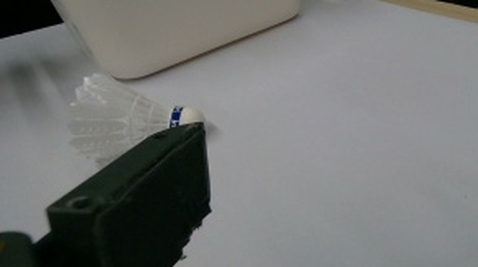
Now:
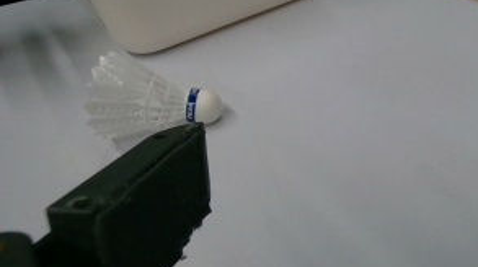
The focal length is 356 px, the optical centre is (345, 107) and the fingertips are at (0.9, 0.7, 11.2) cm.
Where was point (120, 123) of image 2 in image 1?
[104, 142]
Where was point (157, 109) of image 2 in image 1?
[141, 129]
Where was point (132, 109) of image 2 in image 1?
[116, 128]
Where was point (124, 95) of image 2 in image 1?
[108, 113]
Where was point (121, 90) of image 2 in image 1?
[105, 109]
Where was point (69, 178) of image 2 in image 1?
[52, 194]
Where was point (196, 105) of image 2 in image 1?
[180, 122]
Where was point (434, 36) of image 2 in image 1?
[416, 51]
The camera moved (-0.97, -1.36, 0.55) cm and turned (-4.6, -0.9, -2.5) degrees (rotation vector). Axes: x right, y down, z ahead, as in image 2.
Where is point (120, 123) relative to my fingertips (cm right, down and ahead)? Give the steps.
In image 1: (104, 142)
Lens distortion: small
Without the rotation = (104, 142) rotated by (4.6, 0.9, 2.5) degrees = (112, 103)
Disparity in y = 103 - 123 = -20 px
Pixels from centre = 103 - 107 = -4 px
Depth = (focal length * move down - pixels from centre * move ahead) / disparity = (356 * (-1.36) - (-4) * 0.55) / (-20) = (-484.16 - (-2.2)) / (-20) = -481.96 / (-20) = 24.1 cm
Right of the camera = (x - centre x) * depth / focal length = (120 - 345) * 24.1 / 356 = -15.2 cm
Down from the camera = (y - centre y) * depth / focal length = (123 - 107) * 24.1 / 356 = 1.1 cm
Offset = (right, down, depth) - fingertips = (-15.2, 1.1, 24.1) - (0.9, 0.7, 11.2) = (-16.1, 0.4, 12.9) cm
Between the fingers? no
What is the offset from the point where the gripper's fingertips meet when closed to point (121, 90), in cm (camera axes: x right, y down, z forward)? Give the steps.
In image 1: (105, 109)
Lens distortion: small
Without the rotation = (105, 109) rotated by (4.6, 0.9, 2.5) degrees = (113, 70)
Disparity in y = 70 - 90 = -20 px
Pixels from centre = 70 - 107 = -37 px
Depth = (focal length * move down - pixels from centre * move ahead) / disparity = (356 * (-1.36) - (-37) * 0.55) / (-20) = (-484.16 - (-20.35)) / (-20) = -463.81 / (-20) = 23.2 cm
Right of the camera = (x - centre x) * depth / focal length = (121 - 345) * 23.2 / 356 = -14.6 cm
Down from the camera = (y - centre y) * depth / focal length = (90 - 107) * 23.2 / 356 = -1.1 cm
Offset = (right, down, depth) - fingertips = (-14.6, -1.1, 23.2) - (0.9, 0.7, 11.2) = (-15.5, -1.8, 12.0) cm
Between the fingers? no
